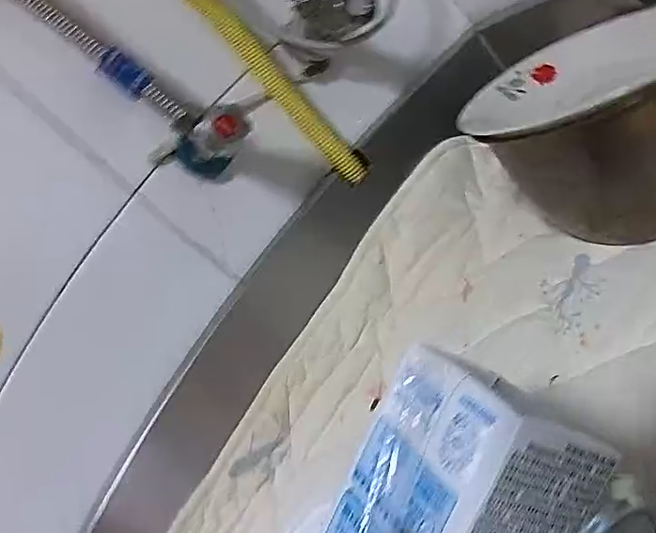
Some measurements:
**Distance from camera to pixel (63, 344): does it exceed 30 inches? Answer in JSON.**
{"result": false}

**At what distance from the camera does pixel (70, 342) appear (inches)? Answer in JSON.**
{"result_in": 15.3}

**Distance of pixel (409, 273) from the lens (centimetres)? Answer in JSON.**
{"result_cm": 43.8}

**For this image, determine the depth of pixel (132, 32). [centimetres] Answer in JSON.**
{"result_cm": 39.2}

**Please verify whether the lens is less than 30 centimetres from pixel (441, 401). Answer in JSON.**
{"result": true}

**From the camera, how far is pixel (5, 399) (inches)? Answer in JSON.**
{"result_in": 14.5}

